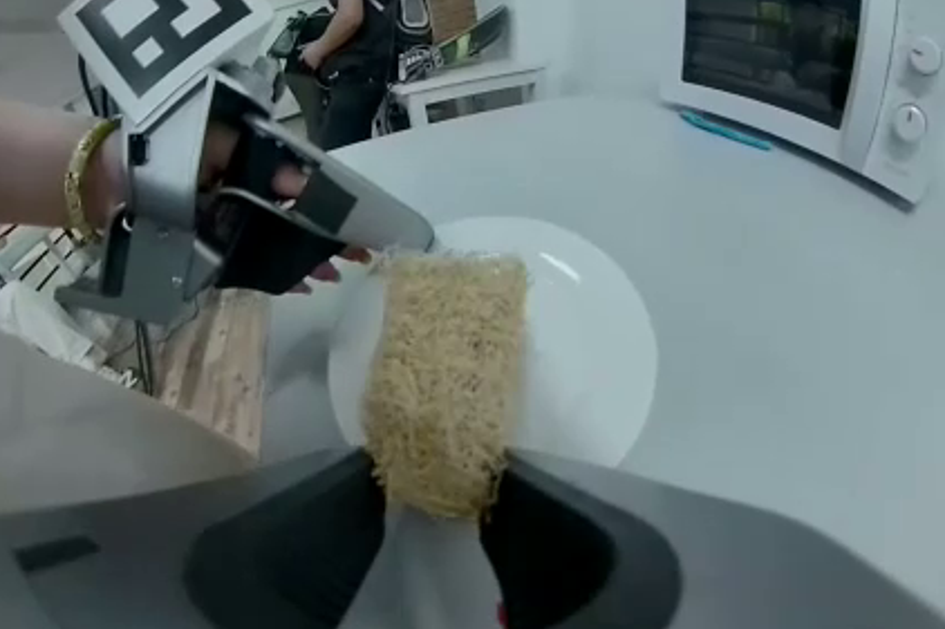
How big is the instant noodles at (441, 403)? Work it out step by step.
Actual size ≈ 7.9 cm
Opposite edges: (429, 514), (458, 256)
Size in the image = √((458 - 429)² + (514 - 256)²) = 260 px
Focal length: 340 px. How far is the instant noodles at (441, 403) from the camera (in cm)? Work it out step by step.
Distance from the camera = focal length · actual size / size in the image = 340 · 7.9 / 260 = 10.3 cm
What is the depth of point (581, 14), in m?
1.04
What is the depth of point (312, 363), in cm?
19.0
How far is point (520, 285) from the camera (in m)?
0.10
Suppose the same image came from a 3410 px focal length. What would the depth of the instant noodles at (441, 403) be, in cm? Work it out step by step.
Distance from the camera = focal length · actual size / size in the image = 3410 · 7.9 / 260 = 103.6 cm
